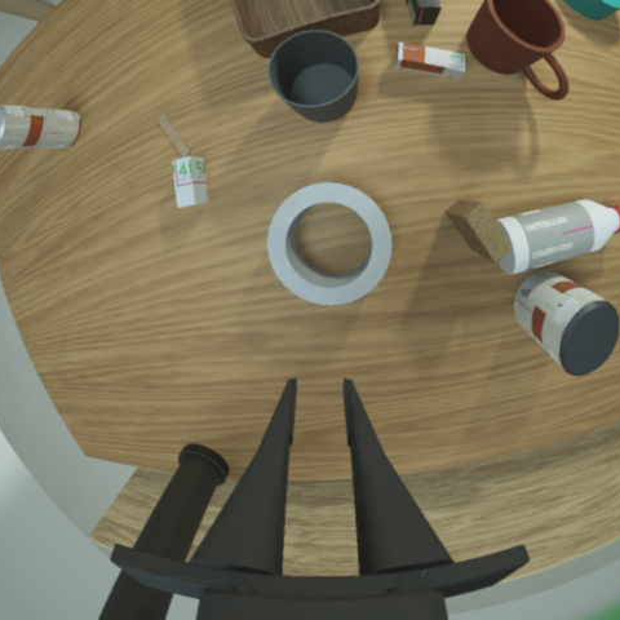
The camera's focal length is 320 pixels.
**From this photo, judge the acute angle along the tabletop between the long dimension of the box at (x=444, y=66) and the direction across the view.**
approx. 4°

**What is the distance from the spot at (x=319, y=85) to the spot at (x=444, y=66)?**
approx. 12.1 cm

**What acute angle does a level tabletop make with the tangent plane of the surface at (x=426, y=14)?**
approx. 90°

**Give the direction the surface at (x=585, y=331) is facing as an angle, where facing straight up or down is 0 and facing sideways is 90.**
approx. 0°

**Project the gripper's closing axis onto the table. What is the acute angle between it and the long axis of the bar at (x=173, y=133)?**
approx. 53°

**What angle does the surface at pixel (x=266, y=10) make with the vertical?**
approx. 90°

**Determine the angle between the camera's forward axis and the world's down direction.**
approx. 23°

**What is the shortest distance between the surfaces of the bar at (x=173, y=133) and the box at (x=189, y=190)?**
approx. 0.5 cm

